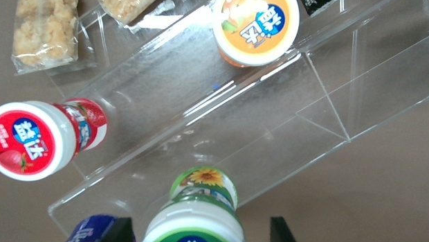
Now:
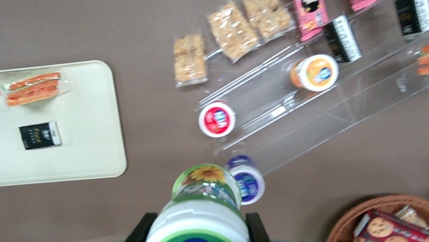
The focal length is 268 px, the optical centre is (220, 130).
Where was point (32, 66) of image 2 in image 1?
out of view
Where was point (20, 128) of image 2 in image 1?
out of view
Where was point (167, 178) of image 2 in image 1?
[43, 230]
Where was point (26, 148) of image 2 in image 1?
out of view
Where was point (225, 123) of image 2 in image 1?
[42, 148]
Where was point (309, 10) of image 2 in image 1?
out of view
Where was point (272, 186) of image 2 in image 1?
hidden
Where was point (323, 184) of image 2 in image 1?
[300, 234]
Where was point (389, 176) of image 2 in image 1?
[409, 218]
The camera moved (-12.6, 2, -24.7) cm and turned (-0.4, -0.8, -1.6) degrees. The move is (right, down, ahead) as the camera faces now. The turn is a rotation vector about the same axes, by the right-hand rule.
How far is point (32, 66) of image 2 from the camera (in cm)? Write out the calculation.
Same point in image 1: out of view, so can't triangulate
Depth ≈ 59.3 cm
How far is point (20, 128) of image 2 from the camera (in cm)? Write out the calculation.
Same point in image 1: out of view, so can't triangulate
Depth ≈ 59.1 cm
